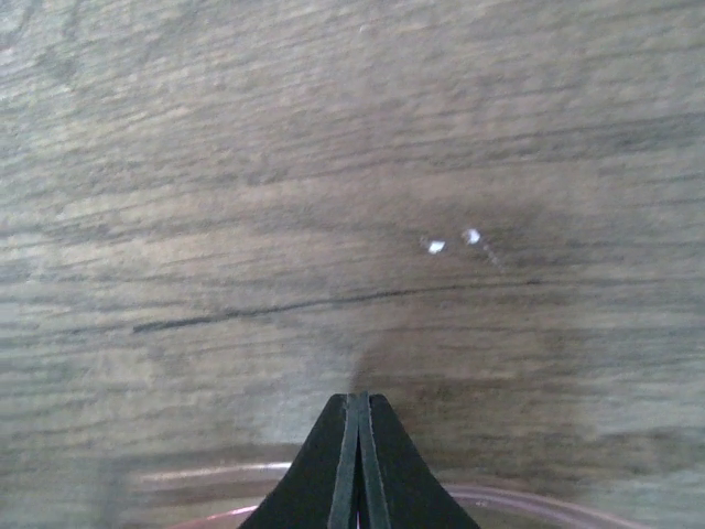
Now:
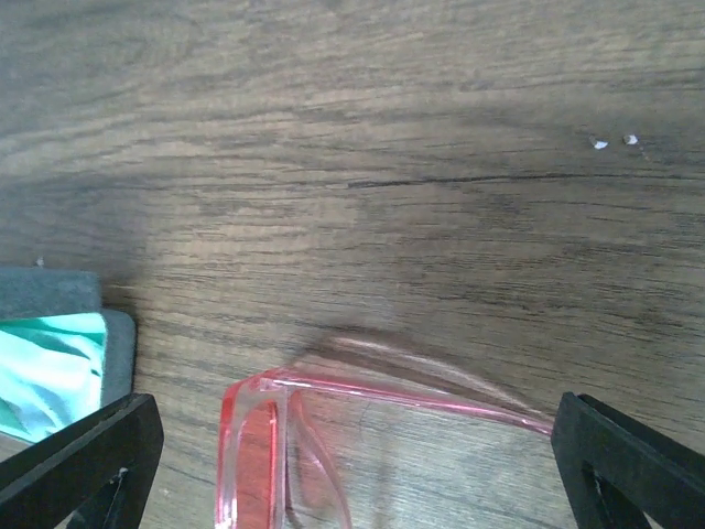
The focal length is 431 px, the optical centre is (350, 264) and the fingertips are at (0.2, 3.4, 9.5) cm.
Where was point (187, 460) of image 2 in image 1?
out of view
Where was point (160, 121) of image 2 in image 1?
out of view
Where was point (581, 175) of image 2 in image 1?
[419, 290]
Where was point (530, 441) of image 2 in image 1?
out of view
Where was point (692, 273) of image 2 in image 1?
[575, 410]
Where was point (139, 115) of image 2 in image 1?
out of view
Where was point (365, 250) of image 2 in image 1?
[172, 417]
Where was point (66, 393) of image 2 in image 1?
out of view
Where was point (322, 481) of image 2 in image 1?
out of view
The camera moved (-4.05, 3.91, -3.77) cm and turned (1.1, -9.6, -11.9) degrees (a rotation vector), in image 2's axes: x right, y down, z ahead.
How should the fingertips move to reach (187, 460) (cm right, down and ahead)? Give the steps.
Match in image 1: out of view, so can't triangulate
Estimated depth: about 18.3 cm
Right of the camera = (x - centre x) * depth / focal length = (187 - 350) * 18.3 / 431 = -6.9 cm
Down from the camera = (y - centre y) * depth / focal length = (460 - 264) * 18.3 / 431 = 8.3 cm
From the fingertips = (right, down, depth) - fingertips = (-6.9, 8.3, 18.3) - (0.2, 3.4, 9.5) = (-7.1, 4.9, 8.8) cm
Between the fingers? no
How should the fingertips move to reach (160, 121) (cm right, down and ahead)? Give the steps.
Match in image 1: out of view, so can't triangulate
Estimated depth: about 20.5 cm
Right of the camera = (x - centre x) * depth / focal length = (160 - 350) * 20.5 / 431 = -9.0 cm
Down from the camera = (y - centre y) * depth / focal length = (121 - 264) * 20.5 / 431 = -6.8 cm
From the fingertips = (right, down, depth) - fingertips = (-9.0, -6.8, 20.5) - (0.2, 3.4, 9.5) = (-9.2, -10.2, 11.0) cm
Between the fingers? no
